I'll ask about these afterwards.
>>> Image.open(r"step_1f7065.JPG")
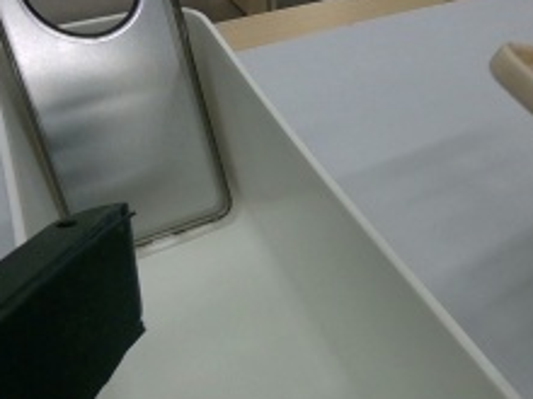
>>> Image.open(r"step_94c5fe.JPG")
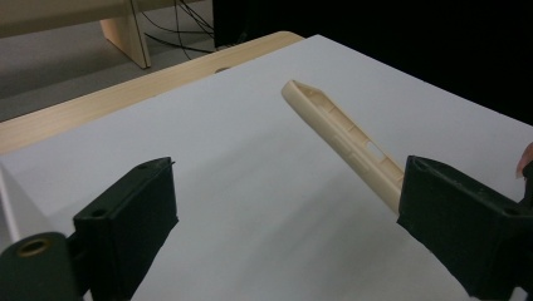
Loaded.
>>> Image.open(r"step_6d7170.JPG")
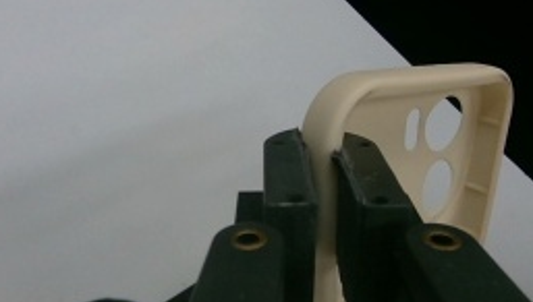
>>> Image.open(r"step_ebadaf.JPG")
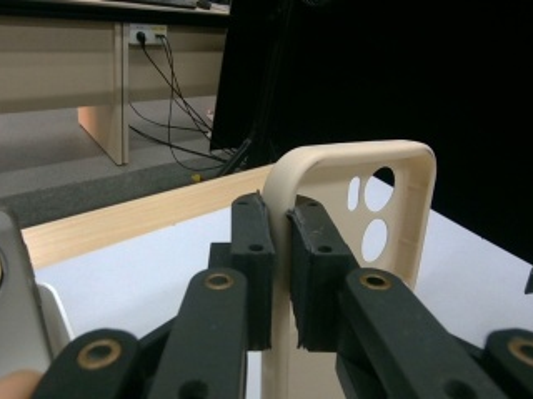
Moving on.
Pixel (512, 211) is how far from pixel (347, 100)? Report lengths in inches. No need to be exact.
24
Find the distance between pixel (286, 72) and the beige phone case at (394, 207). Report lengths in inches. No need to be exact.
53
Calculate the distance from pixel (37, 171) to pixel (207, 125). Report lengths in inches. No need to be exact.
36
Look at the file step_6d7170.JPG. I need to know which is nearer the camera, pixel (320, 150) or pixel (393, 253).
pixel (393, 253)
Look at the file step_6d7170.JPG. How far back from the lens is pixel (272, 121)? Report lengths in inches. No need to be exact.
14
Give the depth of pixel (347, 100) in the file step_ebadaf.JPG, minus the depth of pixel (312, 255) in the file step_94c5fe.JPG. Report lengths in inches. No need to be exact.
41
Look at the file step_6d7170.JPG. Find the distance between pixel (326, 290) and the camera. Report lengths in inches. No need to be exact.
4
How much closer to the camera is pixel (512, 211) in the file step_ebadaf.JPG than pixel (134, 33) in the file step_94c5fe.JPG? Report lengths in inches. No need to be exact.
22
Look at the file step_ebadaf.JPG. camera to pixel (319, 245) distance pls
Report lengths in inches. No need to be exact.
3
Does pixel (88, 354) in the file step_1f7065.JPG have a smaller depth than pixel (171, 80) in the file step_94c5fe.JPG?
Yep
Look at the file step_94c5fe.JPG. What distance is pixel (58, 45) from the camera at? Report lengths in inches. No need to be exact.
72
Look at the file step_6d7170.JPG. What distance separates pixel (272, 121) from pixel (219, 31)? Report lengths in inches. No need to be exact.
4
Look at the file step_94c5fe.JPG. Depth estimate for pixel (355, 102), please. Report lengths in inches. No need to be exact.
17
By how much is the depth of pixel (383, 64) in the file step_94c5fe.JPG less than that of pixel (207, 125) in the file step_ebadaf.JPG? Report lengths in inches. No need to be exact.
60
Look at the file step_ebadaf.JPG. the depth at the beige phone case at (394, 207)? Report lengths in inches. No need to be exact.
7
